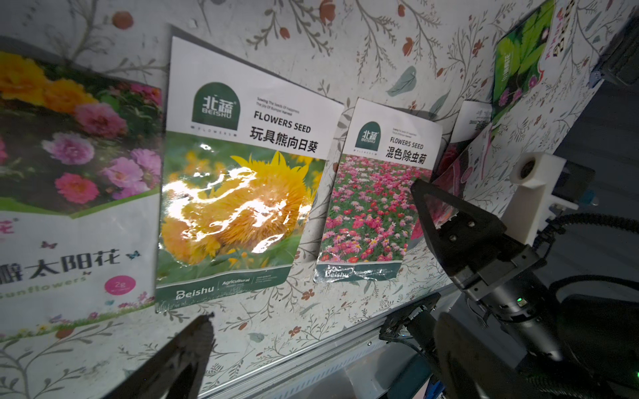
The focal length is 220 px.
<question>Suppose a person claims the mixed-flower packet at 391,146 is farther from the lens than the sunflower packet at 251,128. Is that person right or wrong?
(a) right
(b) wrong</question>
<answer>(a)</answer>
<question>If the box drawn around the mixed-flower packet at 391,146 is expanded until it covers the sunflower packet at 251,128 too, which vertical edge of the box stays where it was, the left or right one?
(a) right
(b) left</question>
<answer>(a)</answer>
<question>Consider two statements: the mixed-flower packet at 391,146 is to the right of the sunflower packet at 251,128, and the mixed-flower packet at 391,146 is to the left of the sunflower packet at 251,128. Which statement holds, the first claim or the second claim?
(a) the second claim
(b) the first claim</question>
<answer>(b)</answer>
<question>Suppose the mixed-flower packet at 391,146 and the sunflower packet at 251,128 were shifted, keeping their distances from the camera, so it looked straight through both. Which would be in front, the mixed-flower packet at 391,146 or the sunflower packet at 251,128?
(a) the sunflower packet
(b) the mixed-flower packet</question>
<answer>(a)</answer>
